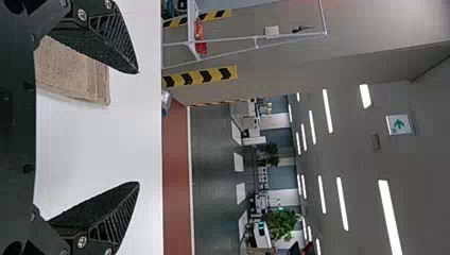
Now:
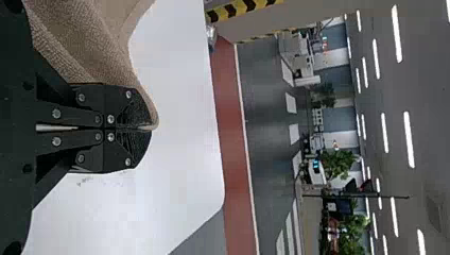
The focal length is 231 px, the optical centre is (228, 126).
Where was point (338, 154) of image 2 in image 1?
[281, 214]
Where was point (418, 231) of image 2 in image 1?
out of view
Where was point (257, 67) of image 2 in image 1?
[208, 128]
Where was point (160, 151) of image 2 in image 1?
out of view
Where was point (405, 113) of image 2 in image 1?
[338, 178]
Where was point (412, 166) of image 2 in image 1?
[346, 229]
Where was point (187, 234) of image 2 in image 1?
out of view
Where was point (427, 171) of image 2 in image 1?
[359, 236]
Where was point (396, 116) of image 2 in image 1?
[331, 180]
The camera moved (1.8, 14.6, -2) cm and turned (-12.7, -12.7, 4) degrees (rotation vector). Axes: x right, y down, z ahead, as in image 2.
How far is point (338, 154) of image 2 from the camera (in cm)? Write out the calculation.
In image 1: (281, 214)
Lens distortion: small
Corrected for the turn = (281, 214) rotated by (12.7, 12.7, -4) degrees = (339, 158)
Shift in y = 158 − 154 = 4 px, too small to triangulate
Depth ≈ 858.2 cm
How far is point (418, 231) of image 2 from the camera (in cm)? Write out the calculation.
In image 1: out of view, so can't triangulate
Depth ≈ 515.9 cm
